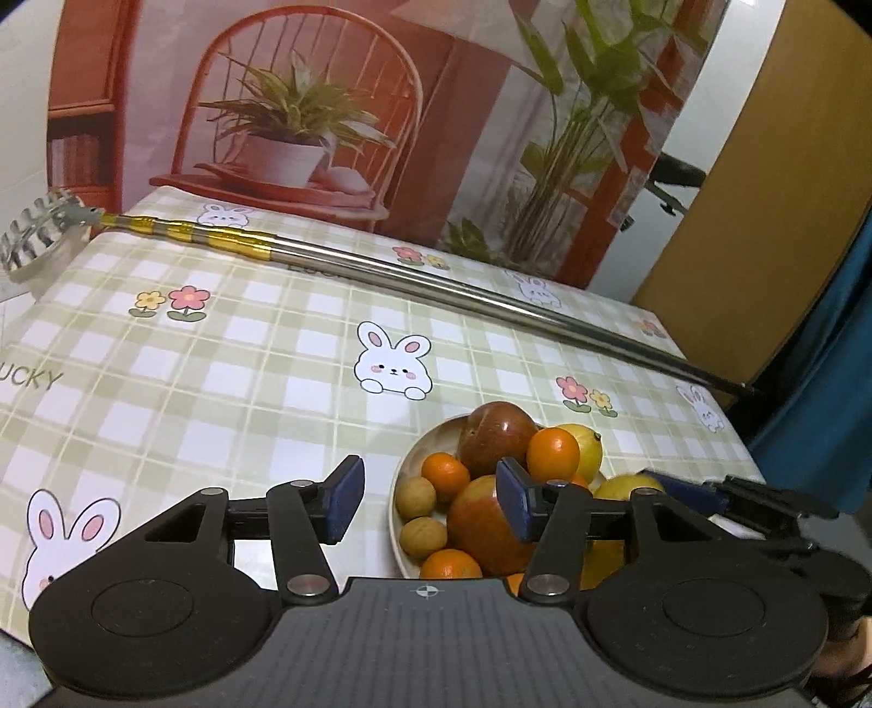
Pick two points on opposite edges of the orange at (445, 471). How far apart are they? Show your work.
True span ≈ 2.3 cm
Opposite edges: (432, 484), (458, 460)
Apparent span = √((458 - 432)² + (484 - 460)²) = 35 px
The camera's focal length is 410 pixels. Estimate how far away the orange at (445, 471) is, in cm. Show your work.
Distance from the camera = focal length × true span / apparent span = 410 × 2.3 / 35 = 26.9 cm
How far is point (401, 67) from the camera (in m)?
0.523
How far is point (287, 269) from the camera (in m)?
0.413
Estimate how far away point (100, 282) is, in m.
0.298
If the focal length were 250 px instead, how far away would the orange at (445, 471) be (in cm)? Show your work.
Distance from the camera = focal length × true span / apparent span = 250 × 2.3 / 35 = 16.4 cm
